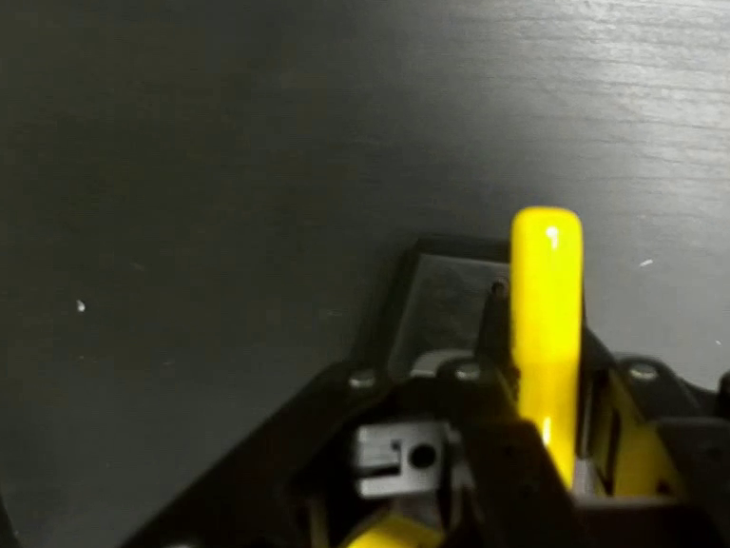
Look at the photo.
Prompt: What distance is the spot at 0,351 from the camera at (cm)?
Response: 28.1

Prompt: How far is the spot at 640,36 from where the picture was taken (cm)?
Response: 23.8

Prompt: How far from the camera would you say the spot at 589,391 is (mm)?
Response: 147

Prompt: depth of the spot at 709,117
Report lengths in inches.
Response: 9.5

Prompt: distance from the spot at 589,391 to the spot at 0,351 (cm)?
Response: 23.4

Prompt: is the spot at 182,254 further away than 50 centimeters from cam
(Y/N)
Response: N.

